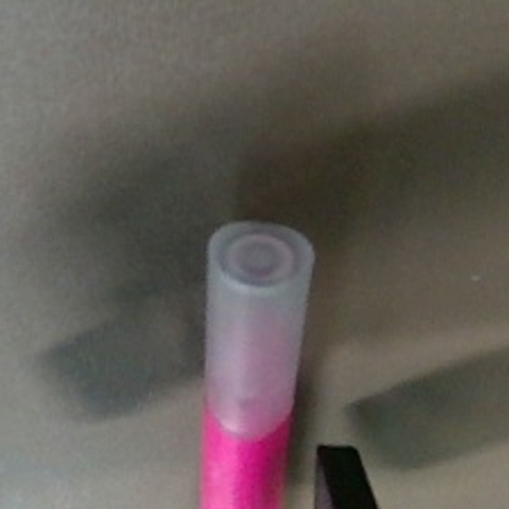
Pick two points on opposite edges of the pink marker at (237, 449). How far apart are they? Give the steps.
True span ≈ 1.5 cm
Edges: (201, 448), (287, 452)
Apparent span = √((287 - 201)² + (452 - 448)²) = 86 px
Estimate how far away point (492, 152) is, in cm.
11.6
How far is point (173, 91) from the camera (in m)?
0.120
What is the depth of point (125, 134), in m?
0.126
